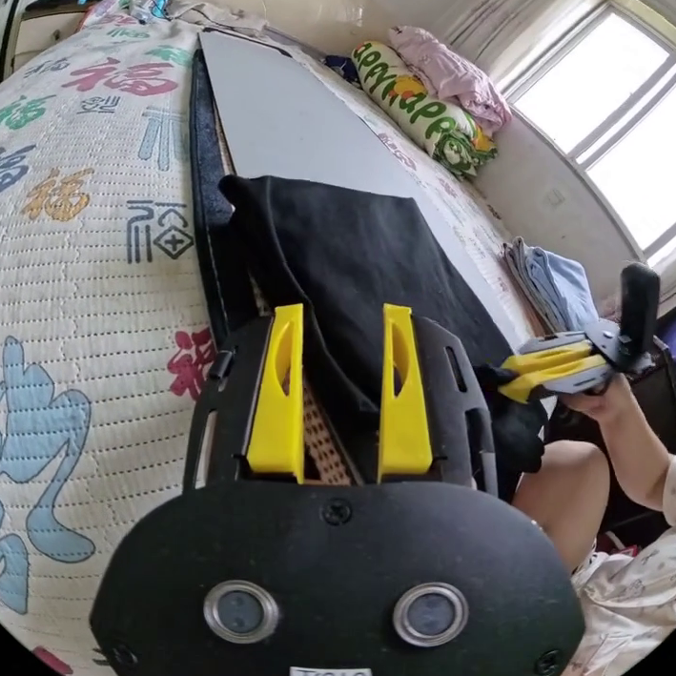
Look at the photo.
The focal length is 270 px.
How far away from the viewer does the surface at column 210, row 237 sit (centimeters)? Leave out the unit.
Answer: 29.7
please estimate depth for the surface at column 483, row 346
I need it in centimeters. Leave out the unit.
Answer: 51.2
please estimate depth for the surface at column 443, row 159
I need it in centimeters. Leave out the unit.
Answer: 168.7
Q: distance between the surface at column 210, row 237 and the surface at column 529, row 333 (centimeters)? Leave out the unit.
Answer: 106.5
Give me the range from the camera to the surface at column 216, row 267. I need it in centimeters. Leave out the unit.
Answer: 28.9
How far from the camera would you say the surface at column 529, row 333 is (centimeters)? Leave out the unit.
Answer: 86.8
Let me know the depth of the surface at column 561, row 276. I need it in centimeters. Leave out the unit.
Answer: 96.3
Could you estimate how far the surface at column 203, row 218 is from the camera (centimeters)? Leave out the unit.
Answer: 30.2
